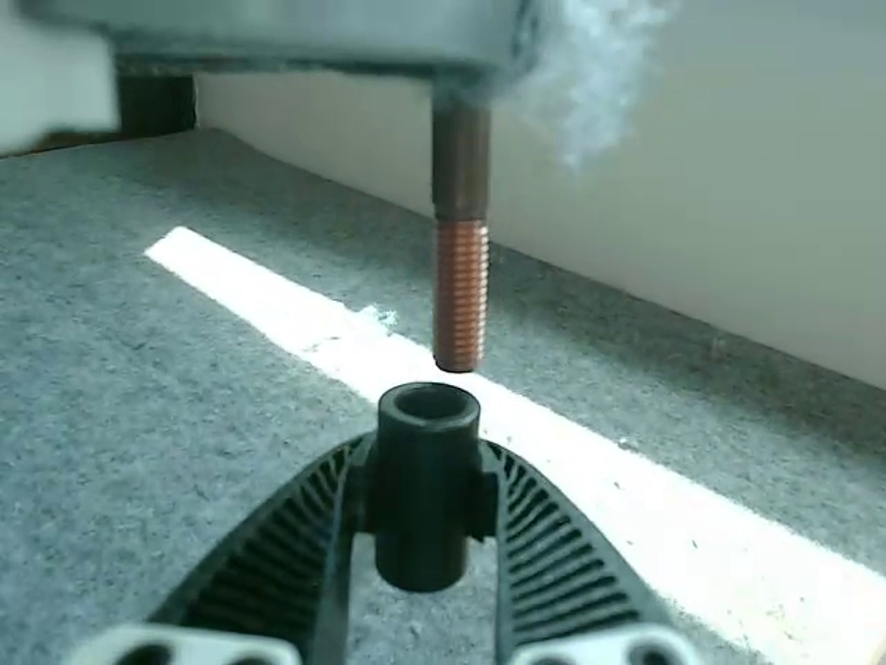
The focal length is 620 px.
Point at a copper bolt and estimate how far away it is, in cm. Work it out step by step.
Pixel: (460, 179)
Opposite edges: (458, 372), (461, 103)
Size in the image = sqrt((461 - 458)^2 + (372 - 103)^2) = 269 px
Real size: about 4.7 cm
Distance = focal length * real size / size in the image = 620 * 4.7 / 269 = 10.8 cm
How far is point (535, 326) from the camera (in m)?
0.43
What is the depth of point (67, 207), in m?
0.50
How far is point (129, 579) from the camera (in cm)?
23.5
